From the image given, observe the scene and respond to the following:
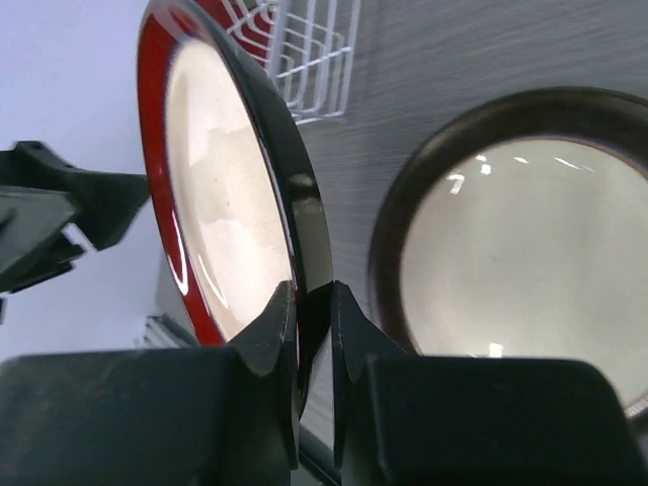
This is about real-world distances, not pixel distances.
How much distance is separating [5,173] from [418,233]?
0.986 ft

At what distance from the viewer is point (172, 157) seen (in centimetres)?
24.2

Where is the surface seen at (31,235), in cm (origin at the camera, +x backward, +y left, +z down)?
(-21.5, 16.1, -0.4)

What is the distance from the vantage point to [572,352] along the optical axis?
0.225 meters

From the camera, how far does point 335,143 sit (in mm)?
415

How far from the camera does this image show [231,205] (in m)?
0.203

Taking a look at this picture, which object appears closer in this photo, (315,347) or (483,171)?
(315,347)

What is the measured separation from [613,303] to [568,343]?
33mm

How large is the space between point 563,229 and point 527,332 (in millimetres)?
66

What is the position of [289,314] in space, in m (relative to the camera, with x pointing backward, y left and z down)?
(-0.107, 0.010, 0.019)

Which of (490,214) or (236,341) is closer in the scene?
(236,341)

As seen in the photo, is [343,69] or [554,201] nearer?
[554,201]

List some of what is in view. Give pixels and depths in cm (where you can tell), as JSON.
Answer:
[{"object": "dark-red-rimmed plate", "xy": [218, 197], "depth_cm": 21.3}, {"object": "grey-rimmed plate", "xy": [516, 243], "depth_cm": 25.1}, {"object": "white wire dish rack", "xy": [304, 56]}]

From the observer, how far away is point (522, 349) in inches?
9.55

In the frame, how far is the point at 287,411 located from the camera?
77 mm

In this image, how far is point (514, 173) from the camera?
9.36 inches

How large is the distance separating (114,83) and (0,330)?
19.27 inches

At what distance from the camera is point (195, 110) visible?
0.202 metres
